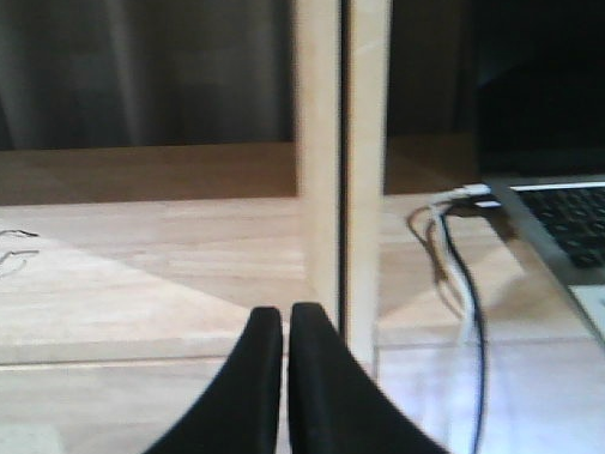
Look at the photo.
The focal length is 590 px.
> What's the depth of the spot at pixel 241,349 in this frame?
0.098 m
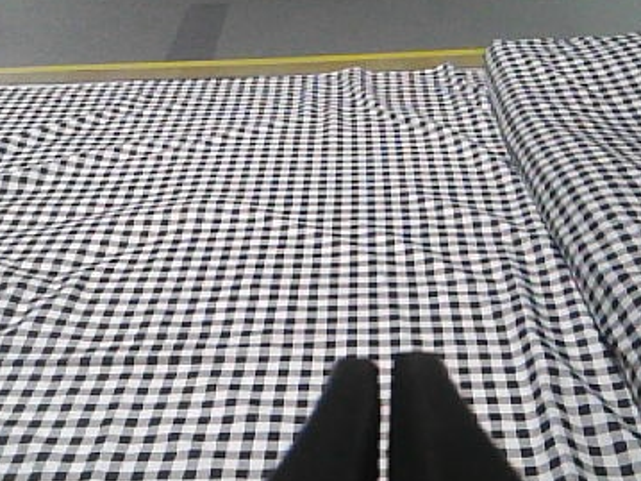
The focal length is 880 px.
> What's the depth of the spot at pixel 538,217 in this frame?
1.039 m
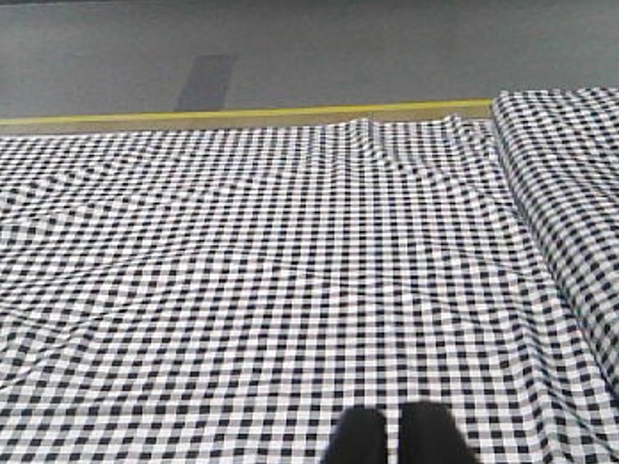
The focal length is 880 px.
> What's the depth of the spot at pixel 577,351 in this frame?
0.874 m
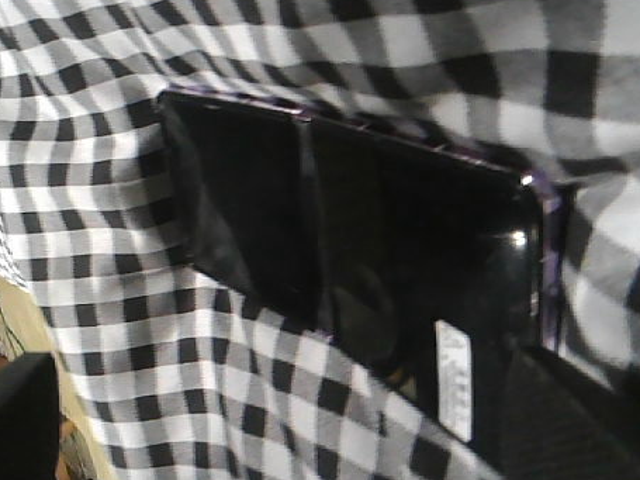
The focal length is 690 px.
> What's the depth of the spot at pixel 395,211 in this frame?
0.174 m
